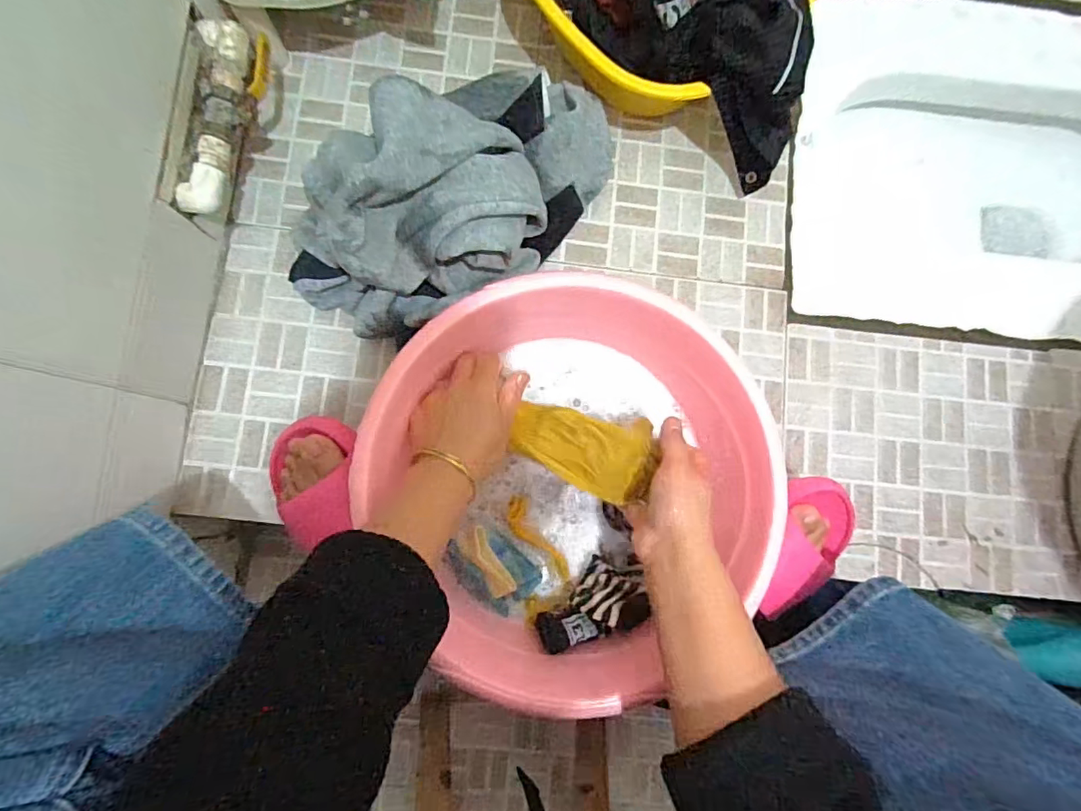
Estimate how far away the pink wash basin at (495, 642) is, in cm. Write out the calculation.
Edge pixels: (567, 270), (567, 719)
True size: about 39.6 cm
Size in pixels = 719 - 270 = 449 px
Focal length: about 540 px
Depth = focal length * true size / size in pixels = 540 * 39.6 / 449 = 47.6 cm
